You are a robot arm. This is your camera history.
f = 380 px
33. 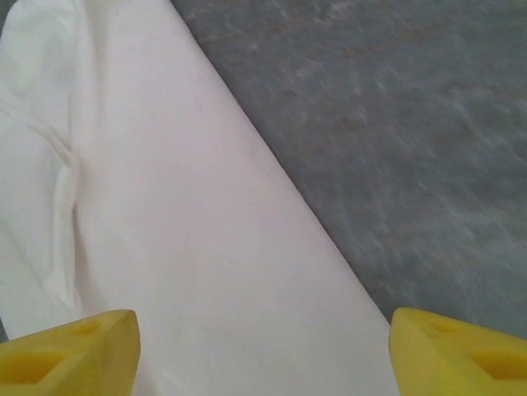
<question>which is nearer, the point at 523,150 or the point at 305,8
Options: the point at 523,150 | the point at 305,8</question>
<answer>the point at 523,150</answer>
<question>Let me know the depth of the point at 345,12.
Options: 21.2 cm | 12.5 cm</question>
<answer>21.2 cm</answer>
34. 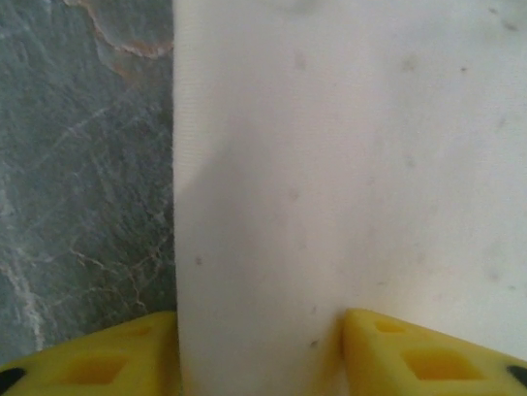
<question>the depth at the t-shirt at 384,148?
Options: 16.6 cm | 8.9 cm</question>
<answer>8.9 cm</answer>
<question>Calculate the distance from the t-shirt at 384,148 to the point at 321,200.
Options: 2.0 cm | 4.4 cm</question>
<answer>2.0 cm</answer>
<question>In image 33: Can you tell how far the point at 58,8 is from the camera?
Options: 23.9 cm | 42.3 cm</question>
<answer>23.9 cm</answer>
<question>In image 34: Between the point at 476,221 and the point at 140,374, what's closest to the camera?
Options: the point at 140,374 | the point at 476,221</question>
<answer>the point at 140,374</answer>
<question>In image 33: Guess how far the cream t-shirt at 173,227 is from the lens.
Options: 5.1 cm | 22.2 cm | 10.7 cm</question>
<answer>22.2 cm</answer>
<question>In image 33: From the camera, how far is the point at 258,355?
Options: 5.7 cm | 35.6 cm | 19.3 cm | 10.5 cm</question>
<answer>19.3 cm</answer>
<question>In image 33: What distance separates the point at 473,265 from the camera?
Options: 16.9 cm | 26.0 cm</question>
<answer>16.9 cm</answer>
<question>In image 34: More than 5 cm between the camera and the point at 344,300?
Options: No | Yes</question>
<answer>Yes</answer>
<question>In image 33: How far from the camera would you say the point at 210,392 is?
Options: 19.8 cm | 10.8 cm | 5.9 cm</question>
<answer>19.8 cm</answer>
